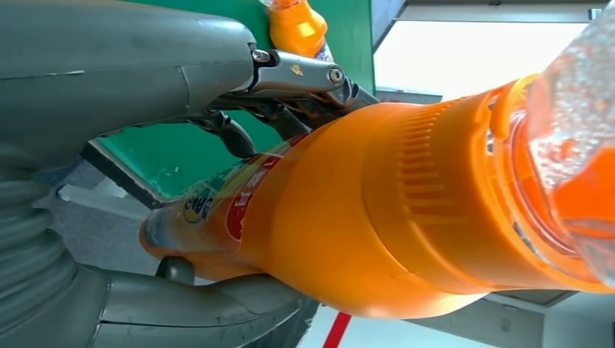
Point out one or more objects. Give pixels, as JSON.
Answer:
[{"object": "bottle", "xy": [362, 218]}]

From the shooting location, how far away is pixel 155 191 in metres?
0.289
